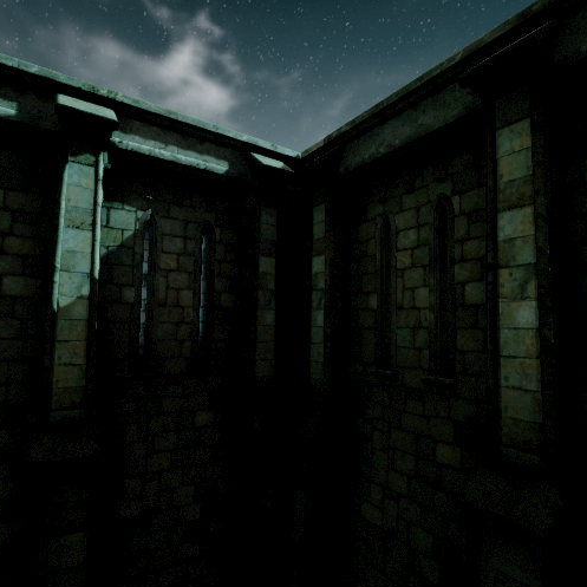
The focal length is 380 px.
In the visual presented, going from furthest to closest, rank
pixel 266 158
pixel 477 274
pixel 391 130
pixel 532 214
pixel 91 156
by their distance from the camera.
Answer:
pixel 266 158 → pixel 391 130 → pixel 91 156 → pixel 477 274 → pixel 532 214

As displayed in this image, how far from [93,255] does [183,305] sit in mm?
1685

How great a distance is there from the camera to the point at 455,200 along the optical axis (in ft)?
17.1

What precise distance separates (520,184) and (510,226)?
43 cm

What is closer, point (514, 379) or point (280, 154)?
point (514, 379)

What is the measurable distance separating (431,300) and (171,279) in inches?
162

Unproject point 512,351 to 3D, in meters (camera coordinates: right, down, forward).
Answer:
(2.26, 0.61, 4.01)

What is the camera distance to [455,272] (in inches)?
201

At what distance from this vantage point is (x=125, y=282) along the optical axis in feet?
19.4

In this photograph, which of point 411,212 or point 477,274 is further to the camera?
point 411,212

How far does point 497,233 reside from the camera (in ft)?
13.9

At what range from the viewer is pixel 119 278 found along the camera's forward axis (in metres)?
5.85

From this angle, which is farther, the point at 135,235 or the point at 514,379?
the point at 135,235

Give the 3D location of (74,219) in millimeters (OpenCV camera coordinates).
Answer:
(-3038, -1027, 5140)

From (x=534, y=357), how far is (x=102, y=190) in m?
5.78

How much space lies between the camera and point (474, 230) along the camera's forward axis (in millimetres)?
4941

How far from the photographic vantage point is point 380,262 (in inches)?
244

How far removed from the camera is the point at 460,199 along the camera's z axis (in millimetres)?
5138

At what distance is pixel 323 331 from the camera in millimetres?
6512

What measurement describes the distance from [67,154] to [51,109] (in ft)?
2.58

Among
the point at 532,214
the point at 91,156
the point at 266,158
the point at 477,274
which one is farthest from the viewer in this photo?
the point at 266,158

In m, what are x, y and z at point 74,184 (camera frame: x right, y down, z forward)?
(-3.05, -1.51, 5.17)

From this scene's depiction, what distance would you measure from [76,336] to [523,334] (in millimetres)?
5430
